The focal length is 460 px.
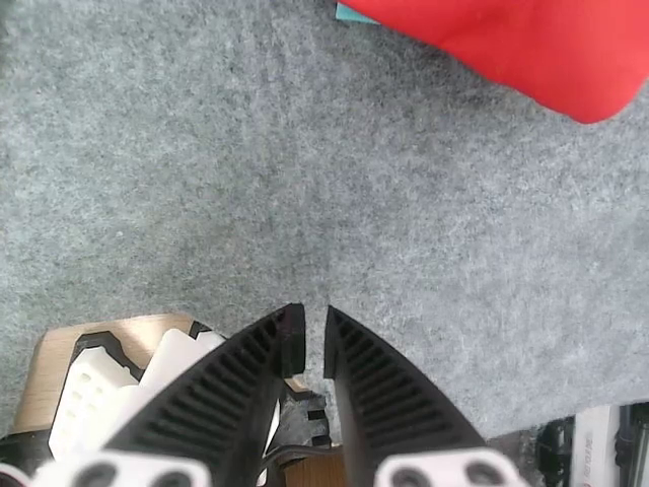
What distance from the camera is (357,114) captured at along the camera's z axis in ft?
0.648

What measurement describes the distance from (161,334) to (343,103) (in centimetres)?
14.0

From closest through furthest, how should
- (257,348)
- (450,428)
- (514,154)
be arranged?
(450,428) → (257,348) → (514,154)

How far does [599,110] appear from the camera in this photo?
14.7 cm

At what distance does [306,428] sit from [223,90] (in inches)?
6.89

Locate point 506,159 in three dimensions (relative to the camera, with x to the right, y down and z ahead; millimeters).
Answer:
(79, -39, 210)

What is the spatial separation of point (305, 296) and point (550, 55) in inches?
5.60

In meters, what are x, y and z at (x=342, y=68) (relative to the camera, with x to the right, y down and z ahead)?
(0.003, -0.073, 0.192)

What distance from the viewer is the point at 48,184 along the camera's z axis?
197 mm

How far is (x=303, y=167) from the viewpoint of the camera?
20.3 centimetres

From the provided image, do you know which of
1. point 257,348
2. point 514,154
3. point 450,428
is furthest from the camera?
point 514,154

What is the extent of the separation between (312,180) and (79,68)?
0.340 ft

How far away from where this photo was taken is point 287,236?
213 millimetres

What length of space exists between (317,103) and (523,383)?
0.594ft

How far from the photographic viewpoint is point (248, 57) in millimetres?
188

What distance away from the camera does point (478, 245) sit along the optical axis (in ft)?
0.728

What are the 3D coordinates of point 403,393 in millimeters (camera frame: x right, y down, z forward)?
(14, 31, 96)

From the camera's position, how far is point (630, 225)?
0.226 metres

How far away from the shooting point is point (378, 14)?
151 mm

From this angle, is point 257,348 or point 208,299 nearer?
point 257,348

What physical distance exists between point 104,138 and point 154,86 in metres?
0.031

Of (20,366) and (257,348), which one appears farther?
(20,366)
